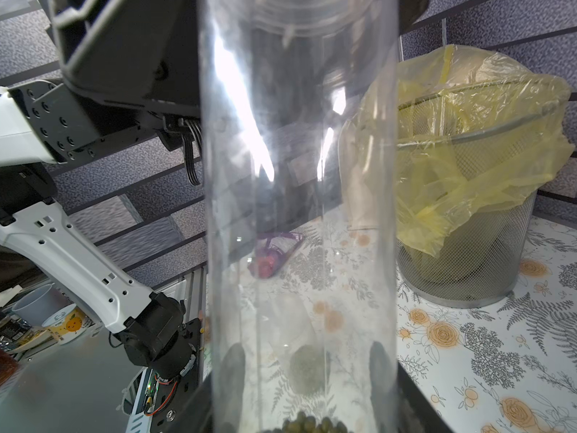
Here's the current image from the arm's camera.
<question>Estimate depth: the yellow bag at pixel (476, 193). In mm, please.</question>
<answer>Approximately 236 mm</answer>
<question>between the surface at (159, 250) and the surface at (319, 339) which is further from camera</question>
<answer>The surface at (159, 250)</answer>
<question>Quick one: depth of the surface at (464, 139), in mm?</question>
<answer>Approximately 235 mm</answer>
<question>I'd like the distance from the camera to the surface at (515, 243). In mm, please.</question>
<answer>Approximately 313 mm</answer>
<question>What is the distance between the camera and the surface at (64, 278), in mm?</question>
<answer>Approximately 343 mm</answer>
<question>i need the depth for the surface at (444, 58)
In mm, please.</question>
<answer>Approximately 376 mm</answer>
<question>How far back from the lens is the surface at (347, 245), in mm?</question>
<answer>Approximately 62 mm</answer>
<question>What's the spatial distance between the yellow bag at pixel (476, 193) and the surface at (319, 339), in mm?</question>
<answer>Approximately 260 mm</answer>
